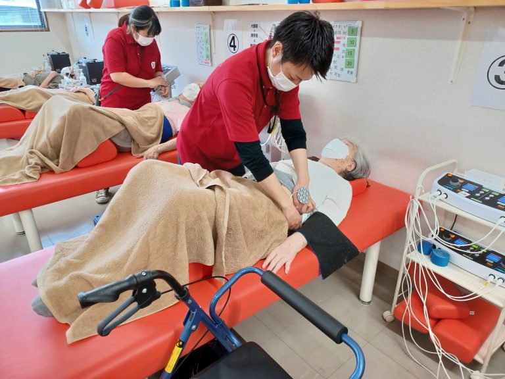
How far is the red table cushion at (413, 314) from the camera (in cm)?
159.1
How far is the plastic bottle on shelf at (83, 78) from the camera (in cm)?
388.3
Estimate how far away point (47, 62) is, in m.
4.79
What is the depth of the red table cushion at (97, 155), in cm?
212.3
